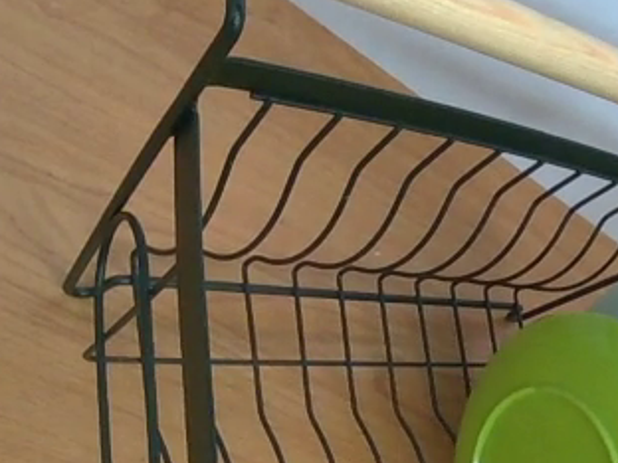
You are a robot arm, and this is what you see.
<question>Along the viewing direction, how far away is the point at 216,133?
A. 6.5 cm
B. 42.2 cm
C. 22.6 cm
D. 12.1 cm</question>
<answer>B. 42.2 cm</answer>
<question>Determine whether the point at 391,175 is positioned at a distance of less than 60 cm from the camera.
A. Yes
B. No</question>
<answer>A. Yes</answer>
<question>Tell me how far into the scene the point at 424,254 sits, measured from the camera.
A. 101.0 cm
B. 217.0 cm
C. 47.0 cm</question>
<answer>C. 47.0 cm</answer>
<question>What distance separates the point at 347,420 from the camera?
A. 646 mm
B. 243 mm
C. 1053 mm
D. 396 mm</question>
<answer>D. 396 mm</answer>
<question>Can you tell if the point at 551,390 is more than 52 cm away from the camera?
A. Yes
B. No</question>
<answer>B. No</answer>
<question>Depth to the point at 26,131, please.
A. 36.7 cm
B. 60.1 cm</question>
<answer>A. 36.7 cm</answer>
